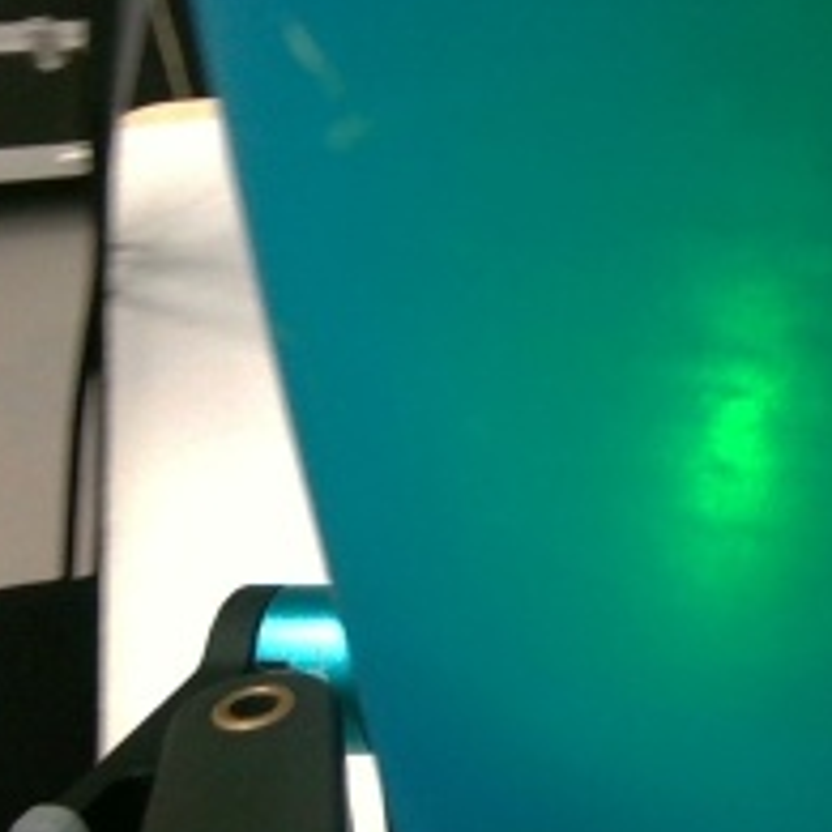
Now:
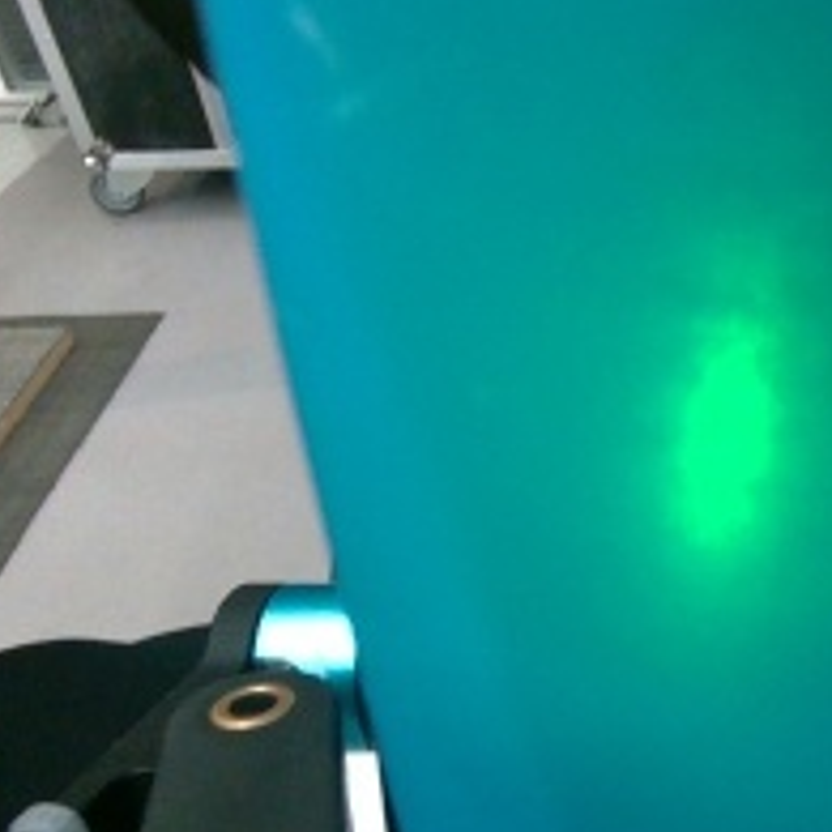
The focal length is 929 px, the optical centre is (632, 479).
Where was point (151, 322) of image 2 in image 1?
out of view
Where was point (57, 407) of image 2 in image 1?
out of view
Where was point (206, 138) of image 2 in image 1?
out of view
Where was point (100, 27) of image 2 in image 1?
out of view
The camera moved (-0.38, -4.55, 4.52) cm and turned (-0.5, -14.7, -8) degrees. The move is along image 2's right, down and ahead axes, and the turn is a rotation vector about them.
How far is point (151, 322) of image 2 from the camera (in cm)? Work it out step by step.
Match in image 1: out of view, so can't triangulate
Depth by eye ~ 163.7 cm
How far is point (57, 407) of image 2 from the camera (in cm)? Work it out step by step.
Match in image 1: out of view, so can't triangulate
Depth by eye ~ 145.2 cm
